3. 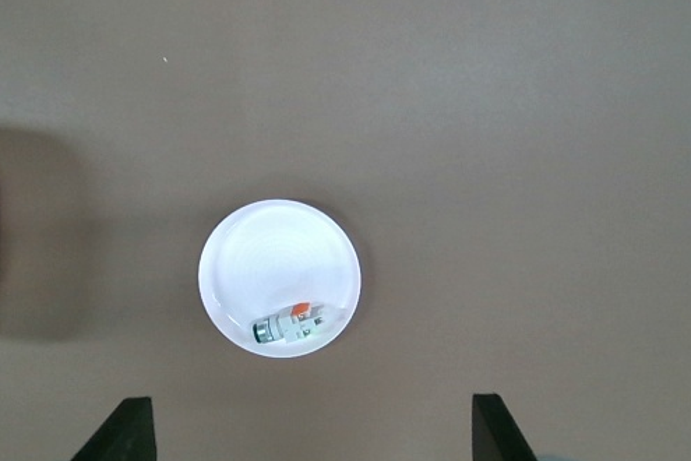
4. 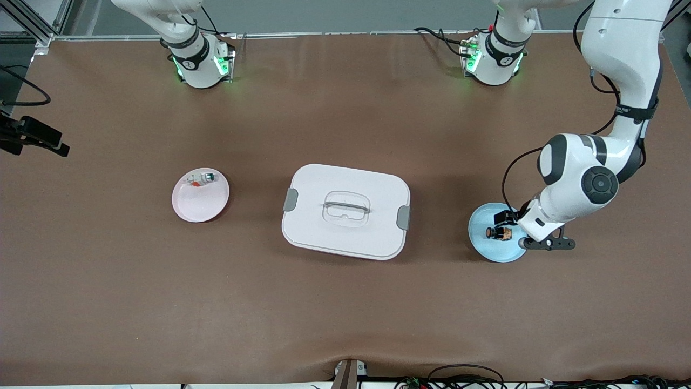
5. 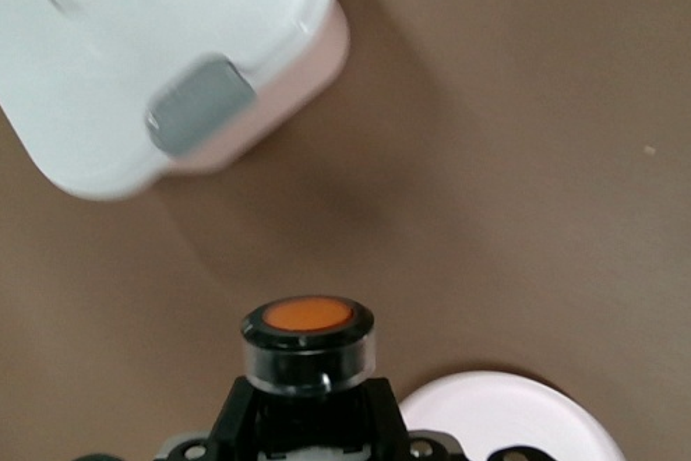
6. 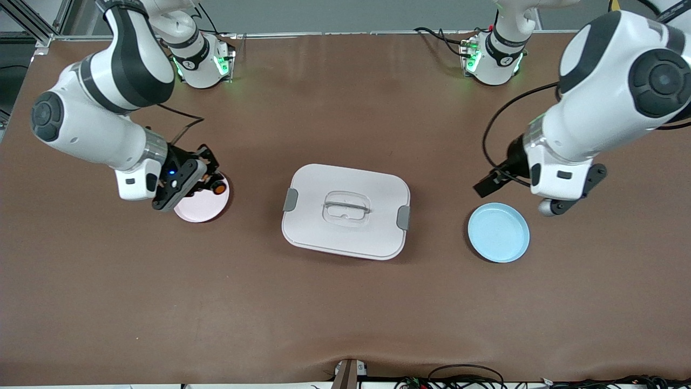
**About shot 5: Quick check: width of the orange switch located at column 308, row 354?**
31 millimeters

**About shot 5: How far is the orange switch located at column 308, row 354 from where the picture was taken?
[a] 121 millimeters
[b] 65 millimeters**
a

